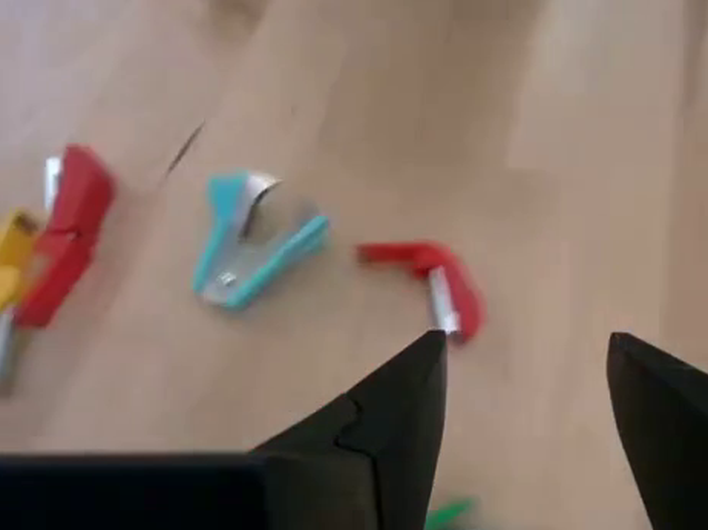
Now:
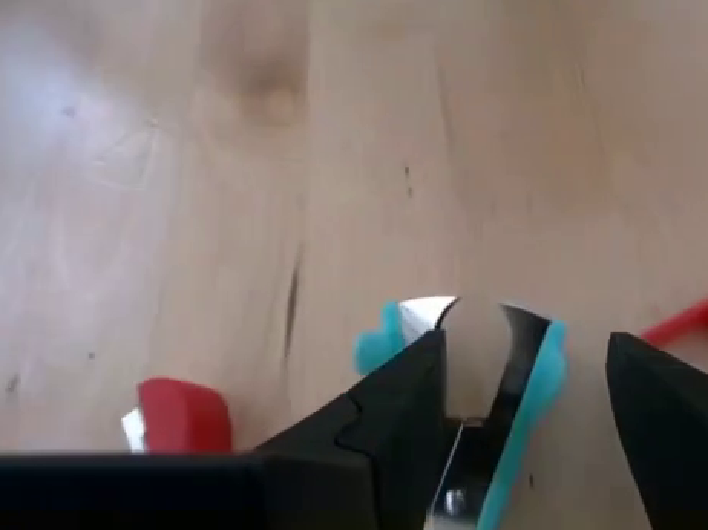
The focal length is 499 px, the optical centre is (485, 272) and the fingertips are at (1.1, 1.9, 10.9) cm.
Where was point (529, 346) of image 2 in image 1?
[301, 219]
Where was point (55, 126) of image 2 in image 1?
out of view
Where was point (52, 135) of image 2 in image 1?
out of view
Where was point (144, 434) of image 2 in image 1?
[58, 175]
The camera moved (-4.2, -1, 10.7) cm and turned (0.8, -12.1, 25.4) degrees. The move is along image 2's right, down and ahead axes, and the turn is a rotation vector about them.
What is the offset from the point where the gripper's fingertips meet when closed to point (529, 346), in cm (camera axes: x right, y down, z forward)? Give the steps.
In image 1: (301, 219)
Lens distortion: small
Corrected for the turn = (301, 219) rotated by (-0.8, 12.1, -25.4) degrees = (407, 286)
Disparity in x = 407 − 529 = -122 px
Pixels from centre = 407 − 485 = -78 px
Depth = (focal length × move right − pixels from centre × move ahead) / disparity = (499 × (-4.2) − (-78) × 10.7) / (-122) = (-2095.8 − (-834.6)) / (-122) = -1261.2 / (-122) = 10.3 cm
Right of the camera = (x − centre x) × depth / focal length = (529 − 485) × 10.3 / 499 = 0.9 cm
Down from the camera = (y − centre y) × depth / focal length = (346 − 272) × 10.3 / 499 = 1.5 cm
From the fingertips = (right, down, depth) − fingertips = (0.9, 1.5, 10.3) − (1.1, 1.9, 10.9) = (-0.2, -0.4, -0.6) cm
Would the fingertips close on that exact spot? yes
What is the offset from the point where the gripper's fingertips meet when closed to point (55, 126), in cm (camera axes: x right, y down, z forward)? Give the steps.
In image 1: out of view, so can't triangulate
Depth by eye ≈ 18.9 cm
Right of the camera ≈ -16.5 cm
Down from the camera ≈ -5.6 cm
From the fingertips = (right, down, depth) − fingertips = (-16.5, -5.6, 18.9) − (1.1, 1.9, 10.9) = (-17.6, -7.5, 8.0) cm
Would the fingertips close on that exact spot? no
